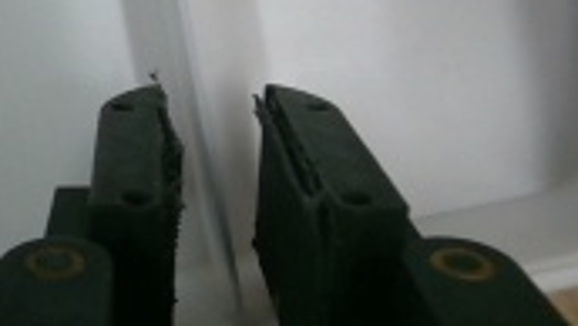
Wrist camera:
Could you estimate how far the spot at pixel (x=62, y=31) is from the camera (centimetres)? 11.3 cm.
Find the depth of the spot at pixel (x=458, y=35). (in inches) It's 5.0 in away.
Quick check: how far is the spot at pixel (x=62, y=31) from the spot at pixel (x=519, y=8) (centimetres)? About 7.6 cm.
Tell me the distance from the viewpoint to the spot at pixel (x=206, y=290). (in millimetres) Looks like 100 mm.
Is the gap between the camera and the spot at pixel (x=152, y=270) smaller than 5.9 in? yes
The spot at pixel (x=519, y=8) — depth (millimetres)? Somewhere near 129 mm.
